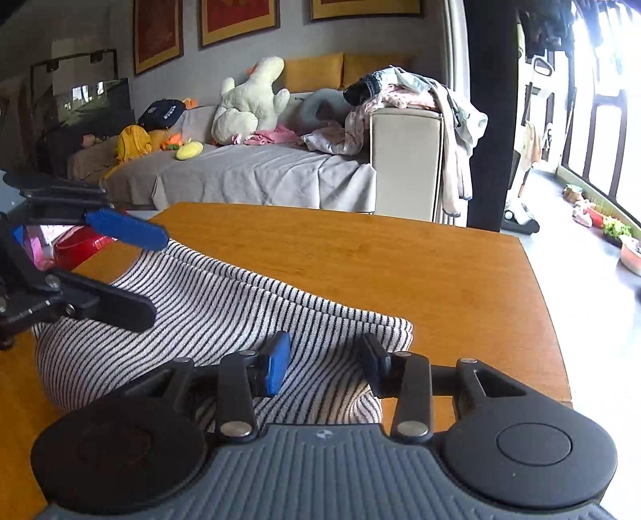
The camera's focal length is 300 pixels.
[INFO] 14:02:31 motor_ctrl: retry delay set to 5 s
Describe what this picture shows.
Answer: A gripper with blue-tipped fingers is at a wooden table with a striped cloth on it, in a living room where a sofa is piled with clothes and soft toys.
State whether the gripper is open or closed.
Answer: It's open.
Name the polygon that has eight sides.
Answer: An octagon
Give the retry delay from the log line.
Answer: 5 s
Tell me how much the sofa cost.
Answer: The photo can't show what the sofa cost, so I can't tell.
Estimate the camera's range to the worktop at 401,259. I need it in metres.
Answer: 0.313
